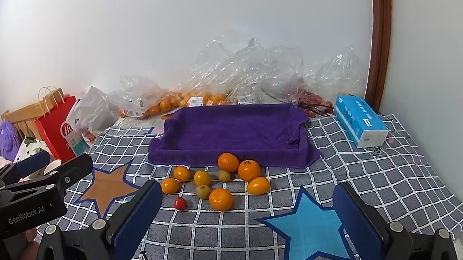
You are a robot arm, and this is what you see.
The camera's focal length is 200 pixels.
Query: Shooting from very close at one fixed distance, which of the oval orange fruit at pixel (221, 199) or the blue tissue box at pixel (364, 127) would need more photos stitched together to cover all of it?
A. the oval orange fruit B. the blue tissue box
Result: B
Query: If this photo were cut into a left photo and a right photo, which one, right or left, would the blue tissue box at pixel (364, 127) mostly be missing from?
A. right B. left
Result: B
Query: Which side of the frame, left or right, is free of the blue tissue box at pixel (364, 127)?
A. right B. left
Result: B
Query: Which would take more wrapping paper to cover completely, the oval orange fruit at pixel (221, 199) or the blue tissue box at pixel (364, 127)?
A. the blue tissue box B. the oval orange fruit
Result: A
